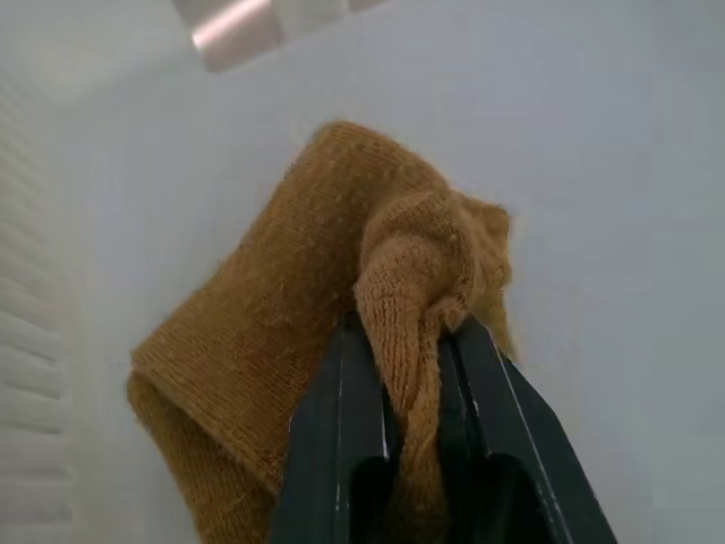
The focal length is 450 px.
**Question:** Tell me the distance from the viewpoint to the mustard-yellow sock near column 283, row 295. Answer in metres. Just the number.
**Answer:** 0.099

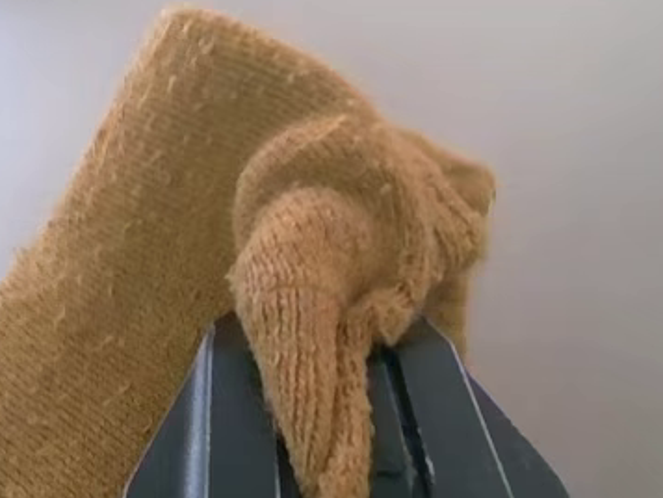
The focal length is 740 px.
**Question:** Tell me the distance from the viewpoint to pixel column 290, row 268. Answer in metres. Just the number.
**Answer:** 0.075

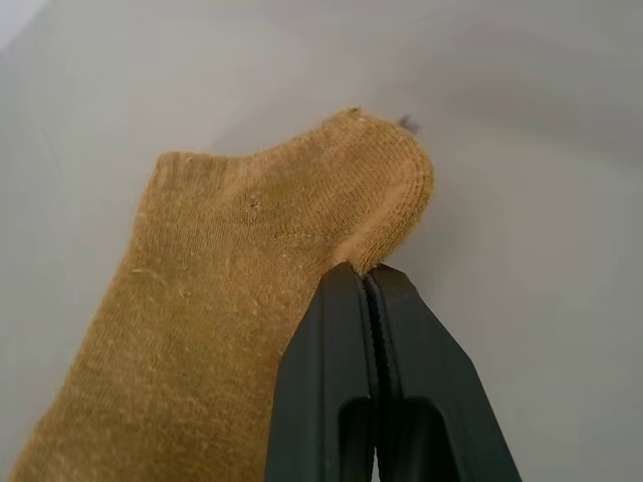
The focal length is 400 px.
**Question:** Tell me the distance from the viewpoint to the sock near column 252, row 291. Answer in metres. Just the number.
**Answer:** 0.103

